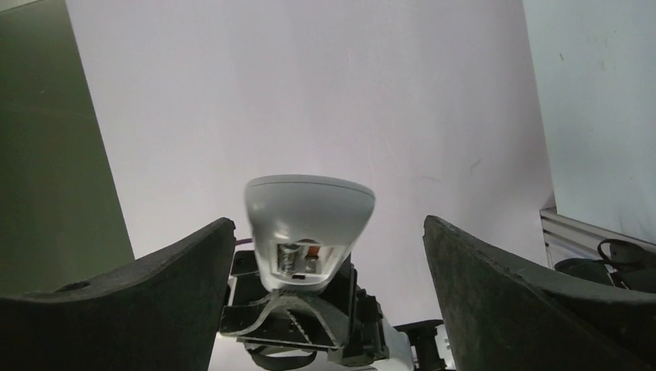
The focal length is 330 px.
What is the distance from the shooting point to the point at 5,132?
86.3 cm

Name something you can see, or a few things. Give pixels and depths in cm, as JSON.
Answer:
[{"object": "remote control", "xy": [309, 209], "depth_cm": 10.8}]

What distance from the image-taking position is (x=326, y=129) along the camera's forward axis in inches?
28.55

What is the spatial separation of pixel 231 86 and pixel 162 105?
0.17 m

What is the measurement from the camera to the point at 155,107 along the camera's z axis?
76.2 cm

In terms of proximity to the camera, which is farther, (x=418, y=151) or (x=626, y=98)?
(x=418, y=151)

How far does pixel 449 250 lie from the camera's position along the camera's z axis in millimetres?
117

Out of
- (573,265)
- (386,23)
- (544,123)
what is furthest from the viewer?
(386,23)

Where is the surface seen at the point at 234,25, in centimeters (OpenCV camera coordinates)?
(-21.0, -35.5, 72.6)

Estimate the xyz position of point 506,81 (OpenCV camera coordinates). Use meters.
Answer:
(0.359, -0.216, 0.675)

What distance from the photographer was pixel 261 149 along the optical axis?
2.442 feet

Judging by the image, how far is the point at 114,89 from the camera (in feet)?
2.53

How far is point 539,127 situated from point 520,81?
10.2 cm

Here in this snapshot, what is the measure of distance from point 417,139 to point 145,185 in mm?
636

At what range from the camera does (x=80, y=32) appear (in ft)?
2.52

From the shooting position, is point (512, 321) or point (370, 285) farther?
point (370, 285)

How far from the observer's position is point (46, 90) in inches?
32.74

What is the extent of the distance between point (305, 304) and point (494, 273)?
11.8 centimetres
